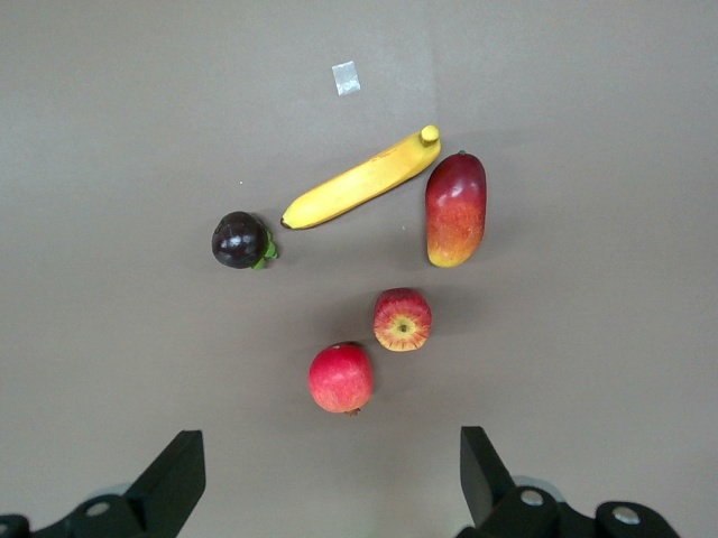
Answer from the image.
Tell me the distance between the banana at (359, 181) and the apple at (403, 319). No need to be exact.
153 millimeters
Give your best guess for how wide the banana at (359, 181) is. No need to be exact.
37 millimeters
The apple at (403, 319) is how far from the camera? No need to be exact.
463 millimeters
